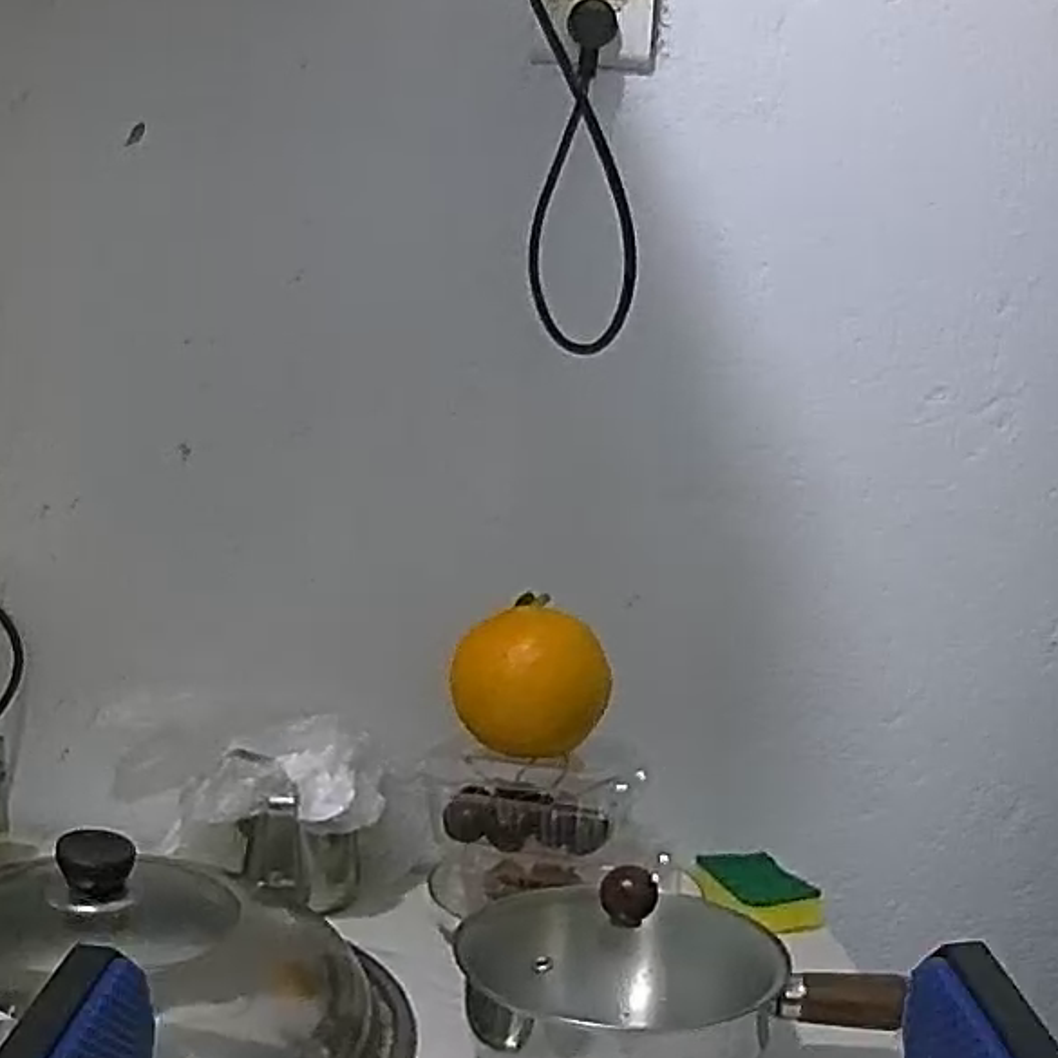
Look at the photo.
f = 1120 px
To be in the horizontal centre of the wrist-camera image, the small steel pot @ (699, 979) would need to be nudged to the left.
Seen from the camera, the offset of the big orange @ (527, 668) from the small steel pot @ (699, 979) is 8.8 centimetres to the left, 15.8 centimetres up and 8.1 centimetres forward.
